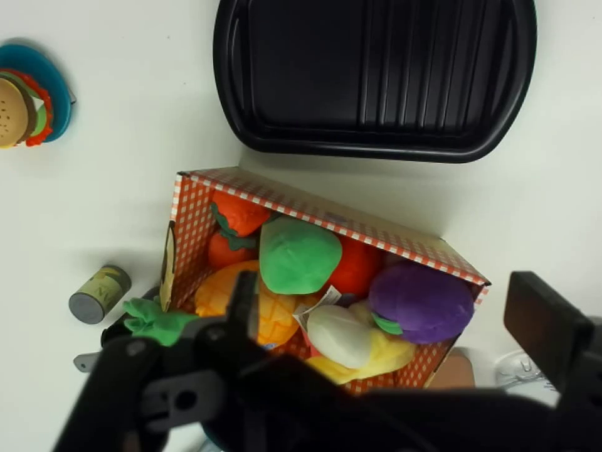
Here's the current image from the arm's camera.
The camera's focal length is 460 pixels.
**Measure the point at x=301, y=231 to the point at x=262, y=336, straight line. (Unit: cm)**
11 cm.

**If you measured from the camera, would the yellow plush at x=365, y=360 or the point at x=186, y=273 be closer?**
The yellow plush at x=365, y=360.

**depth from camera for the pear at x=298, y=257
(Unit: cm)**
35 cm.

**Depth reading at the point at x=589, y=335? (Unit: cm)**
12 cm.

**How far into the scene is the purple plush at x=421, y=303, counting from the camera? (Unit: cm)**
36 cm.

**What is the distance between the camera and the point at x=558, y=172? (Unit: cm)**
41 cm.

**Looking at this photo, what's the depth of the point at x=409, y=339? (Unit: cm)**
38 cm.

